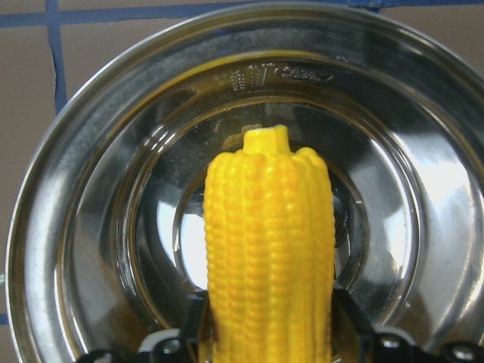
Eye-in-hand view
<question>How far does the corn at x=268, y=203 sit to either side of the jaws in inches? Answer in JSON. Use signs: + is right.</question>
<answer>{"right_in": -0.1}</answer>
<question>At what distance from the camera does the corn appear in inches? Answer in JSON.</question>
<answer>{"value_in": 5.3}</answer>
